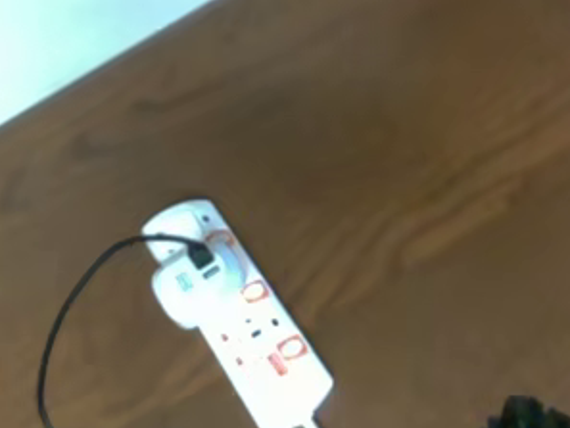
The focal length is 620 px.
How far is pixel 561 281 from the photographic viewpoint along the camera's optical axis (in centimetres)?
51.7

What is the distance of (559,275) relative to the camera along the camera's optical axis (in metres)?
0.519

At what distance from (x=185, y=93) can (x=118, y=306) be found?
227 millimetres

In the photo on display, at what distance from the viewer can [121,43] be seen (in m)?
0.650

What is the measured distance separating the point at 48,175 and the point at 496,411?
1.436 feet

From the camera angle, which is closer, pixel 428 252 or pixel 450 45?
pixel 428 252

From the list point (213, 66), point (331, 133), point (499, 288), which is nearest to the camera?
point (499, 288)

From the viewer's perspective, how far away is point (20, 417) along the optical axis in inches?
19.19

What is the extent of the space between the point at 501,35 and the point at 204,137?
283mm

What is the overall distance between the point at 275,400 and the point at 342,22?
0.378m

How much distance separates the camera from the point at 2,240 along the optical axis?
563 mm

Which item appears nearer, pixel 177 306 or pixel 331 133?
pixel 177 306

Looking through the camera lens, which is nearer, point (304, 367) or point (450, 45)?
point (304, 367)

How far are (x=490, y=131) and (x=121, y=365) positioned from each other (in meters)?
0.371

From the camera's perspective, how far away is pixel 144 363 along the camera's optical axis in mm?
503

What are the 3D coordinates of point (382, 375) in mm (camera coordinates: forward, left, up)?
(493, -72, -123)

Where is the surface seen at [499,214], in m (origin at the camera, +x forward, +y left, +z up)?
(0.545, -0.167, -0.001)

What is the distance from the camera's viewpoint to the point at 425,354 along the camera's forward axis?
0.498 m

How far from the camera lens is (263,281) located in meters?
0.511

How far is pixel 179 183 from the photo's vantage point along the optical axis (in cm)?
57.8

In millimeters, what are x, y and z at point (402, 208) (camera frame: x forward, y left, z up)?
(554, -94, 4)

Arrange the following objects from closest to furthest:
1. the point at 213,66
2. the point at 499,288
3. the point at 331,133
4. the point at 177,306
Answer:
the point at 177,306 < the point at 499,288 < the point at 331,133 < the point at 213,66

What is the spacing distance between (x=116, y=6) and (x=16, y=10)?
0.104m
